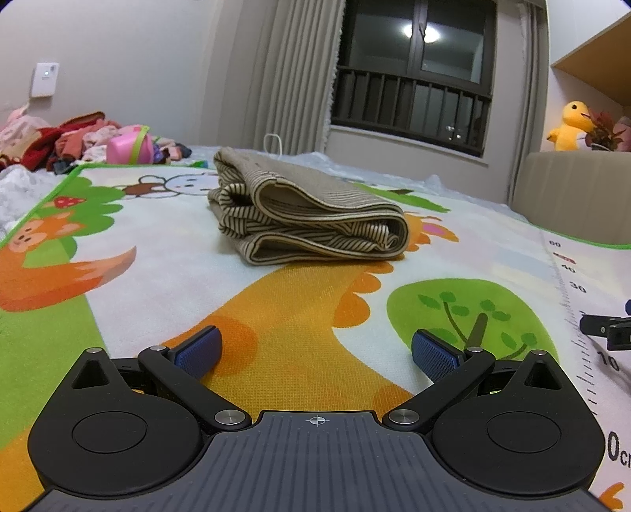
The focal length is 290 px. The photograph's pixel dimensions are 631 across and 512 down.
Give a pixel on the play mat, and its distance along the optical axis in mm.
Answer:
(166,275), 186 mm

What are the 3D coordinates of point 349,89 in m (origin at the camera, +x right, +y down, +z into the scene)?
(0.260, -1.442, 2.188)

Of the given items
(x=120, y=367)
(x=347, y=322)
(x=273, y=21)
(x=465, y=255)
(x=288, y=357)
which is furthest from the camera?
(x=273, y=21)

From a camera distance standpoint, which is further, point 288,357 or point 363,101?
point 363,101

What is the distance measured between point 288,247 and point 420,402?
0.575 ft

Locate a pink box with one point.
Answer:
(130, 149)

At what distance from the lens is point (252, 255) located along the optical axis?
0.699 ft

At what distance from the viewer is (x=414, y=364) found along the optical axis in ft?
0.461

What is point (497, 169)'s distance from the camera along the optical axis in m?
1.865

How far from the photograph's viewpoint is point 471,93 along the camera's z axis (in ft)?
5.987

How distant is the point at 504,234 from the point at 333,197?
0.447m

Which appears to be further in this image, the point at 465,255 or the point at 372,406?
the point at 465,255

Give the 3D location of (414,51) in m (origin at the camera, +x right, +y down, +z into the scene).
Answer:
(0.779, -1.706, 1.859)

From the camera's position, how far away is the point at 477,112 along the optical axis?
1897 mm

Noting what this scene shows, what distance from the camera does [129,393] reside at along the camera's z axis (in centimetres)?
6.1

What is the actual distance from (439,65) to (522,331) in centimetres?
248.3

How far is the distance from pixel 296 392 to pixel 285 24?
2753 millimetres

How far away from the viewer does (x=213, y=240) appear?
9.85 inches

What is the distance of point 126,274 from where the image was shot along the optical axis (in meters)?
0.177
